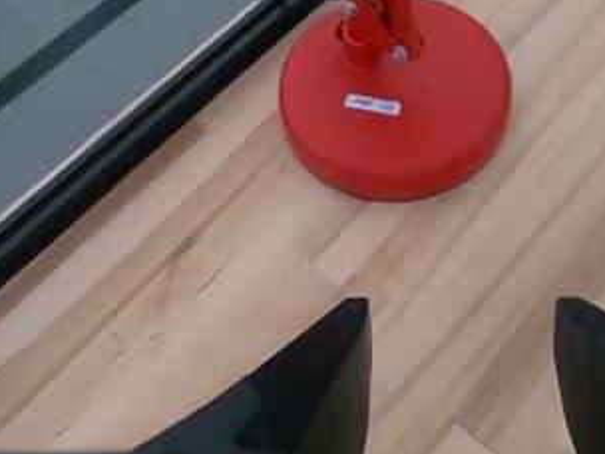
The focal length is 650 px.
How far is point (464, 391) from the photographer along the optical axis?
1.093 feet

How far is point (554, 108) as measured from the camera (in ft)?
1.305

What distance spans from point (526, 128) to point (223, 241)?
201 mm

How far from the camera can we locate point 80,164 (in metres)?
0.416

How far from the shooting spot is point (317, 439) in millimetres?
71

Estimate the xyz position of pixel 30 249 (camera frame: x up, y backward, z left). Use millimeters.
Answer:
(-13, -409, 156)

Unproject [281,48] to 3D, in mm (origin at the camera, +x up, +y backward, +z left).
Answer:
(123, -452, 13)

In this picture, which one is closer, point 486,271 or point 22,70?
point 486,271

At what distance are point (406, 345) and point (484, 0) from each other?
0.844 feet

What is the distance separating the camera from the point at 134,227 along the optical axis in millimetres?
411

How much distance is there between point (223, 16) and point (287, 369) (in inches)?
66.49

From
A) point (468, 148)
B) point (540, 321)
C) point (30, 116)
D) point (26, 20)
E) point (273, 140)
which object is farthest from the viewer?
point (26, 20)

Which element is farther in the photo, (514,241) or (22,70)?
(22,70)

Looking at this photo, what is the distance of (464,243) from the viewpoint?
1.211ft

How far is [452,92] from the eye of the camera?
0.384 m

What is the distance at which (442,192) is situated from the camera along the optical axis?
385 millimetres

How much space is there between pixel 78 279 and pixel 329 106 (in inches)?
7.05

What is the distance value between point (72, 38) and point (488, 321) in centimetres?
160.6

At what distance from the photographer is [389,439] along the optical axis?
331mm

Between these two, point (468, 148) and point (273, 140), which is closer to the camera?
point (468, 148)

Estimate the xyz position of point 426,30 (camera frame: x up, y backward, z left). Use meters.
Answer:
(0.127, -0.407, -0.081)

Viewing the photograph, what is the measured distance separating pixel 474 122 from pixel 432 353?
13.8 cm

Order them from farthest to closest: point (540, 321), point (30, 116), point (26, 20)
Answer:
point (26, 20) → point (30, 116) → point (540, 321)
